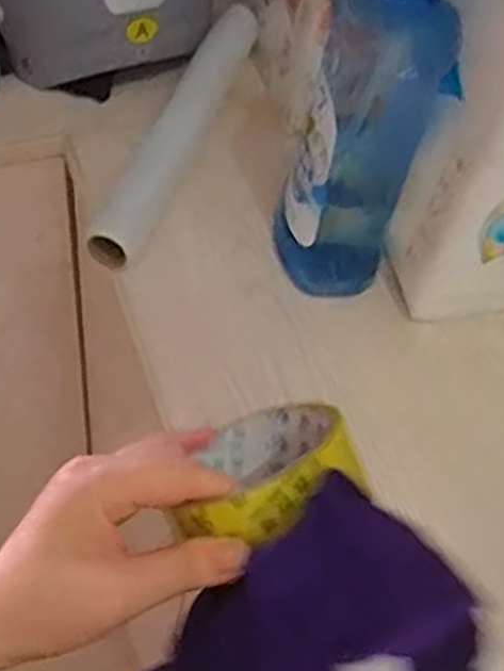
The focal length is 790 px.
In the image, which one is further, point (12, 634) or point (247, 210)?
point (247, 210)

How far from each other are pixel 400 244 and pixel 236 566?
14.26 inches

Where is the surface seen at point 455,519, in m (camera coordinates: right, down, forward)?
(0.139, 0.128, 0.548)

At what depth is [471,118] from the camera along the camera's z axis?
1.735ft

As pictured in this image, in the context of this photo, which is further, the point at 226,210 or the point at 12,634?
the point at 226,210

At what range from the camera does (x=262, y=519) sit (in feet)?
1.00

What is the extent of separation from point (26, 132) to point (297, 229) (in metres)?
0.26

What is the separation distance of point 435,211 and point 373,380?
0.12 meters

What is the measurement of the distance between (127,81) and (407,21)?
0.31m

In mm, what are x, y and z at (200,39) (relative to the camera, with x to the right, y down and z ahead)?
(-49, -260, 759)

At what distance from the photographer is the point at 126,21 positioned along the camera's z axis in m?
0.70

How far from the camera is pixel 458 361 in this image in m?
0.62

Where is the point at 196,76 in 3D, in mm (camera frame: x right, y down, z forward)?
(-50, -217, 719)

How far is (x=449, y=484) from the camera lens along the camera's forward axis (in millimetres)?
563

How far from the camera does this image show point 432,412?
1.946 feet

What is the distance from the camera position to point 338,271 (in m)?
0.63

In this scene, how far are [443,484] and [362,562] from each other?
0.981 feet

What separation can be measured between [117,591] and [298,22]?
1.732 ft

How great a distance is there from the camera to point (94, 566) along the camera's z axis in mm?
295

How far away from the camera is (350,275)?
63.4 cm
